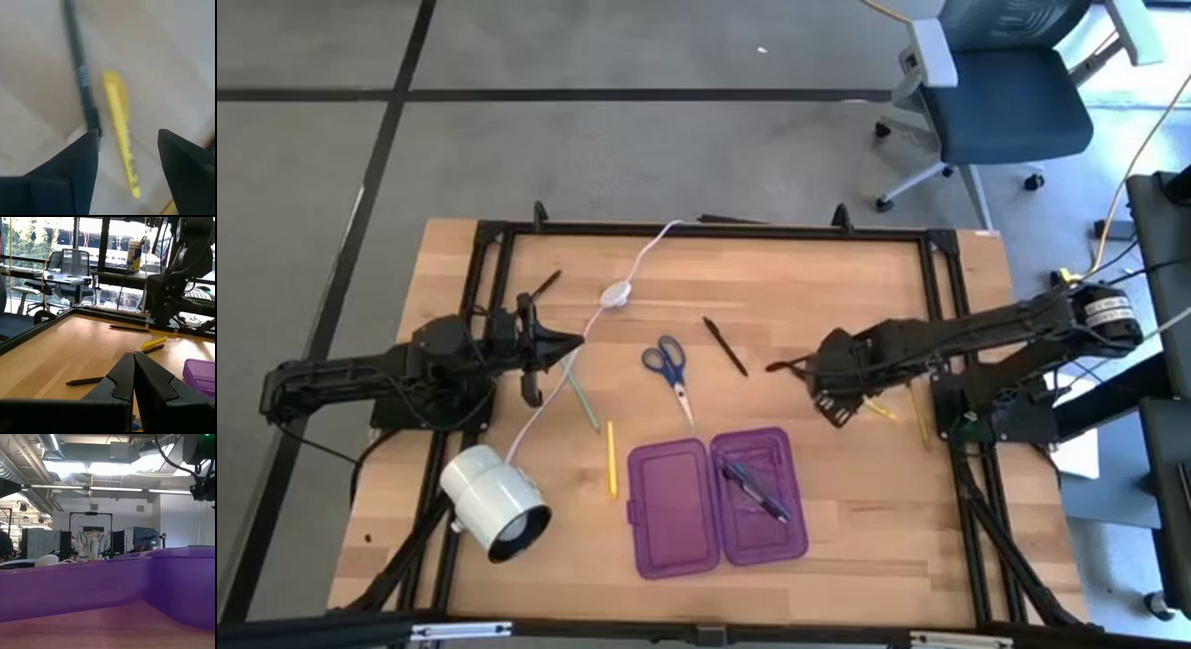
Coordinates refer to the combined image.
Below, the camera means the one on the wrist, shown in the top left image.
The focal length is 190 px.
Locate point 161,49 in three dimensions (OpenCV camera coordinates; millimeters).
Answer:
(51, -55, 185)

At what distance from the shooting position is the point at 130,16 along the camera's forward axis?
174mm

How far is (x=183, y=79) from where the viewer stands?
196 mm

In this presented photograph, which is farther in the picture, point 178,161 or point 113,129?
point 113,129

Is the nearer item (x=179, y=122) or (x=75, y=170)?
(x=75, y=170)

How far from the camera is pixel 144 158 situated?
205 millimetres

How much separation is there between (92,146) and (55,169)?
0.03m

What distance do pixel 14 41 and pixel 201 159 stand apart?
161 mm

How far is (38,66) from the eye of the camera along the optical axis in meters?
0.17

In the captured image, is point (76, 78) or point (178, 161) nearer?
point (178, 161)

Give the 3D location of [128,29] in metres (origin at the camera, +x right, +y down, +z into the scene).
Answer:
(0.019, -0.070, 0.176)

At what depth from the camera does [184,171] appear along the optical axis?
0.254 ft

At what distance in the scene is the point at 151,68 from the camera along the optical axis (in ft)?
0.61

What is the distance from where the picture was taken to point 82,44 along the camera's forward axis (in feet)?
0.56

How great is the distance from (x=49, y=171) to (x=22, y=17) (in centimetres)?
14.4

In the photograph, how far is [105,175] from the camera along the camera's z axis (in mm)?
201

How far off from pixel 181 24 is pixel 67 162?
17.4 cm
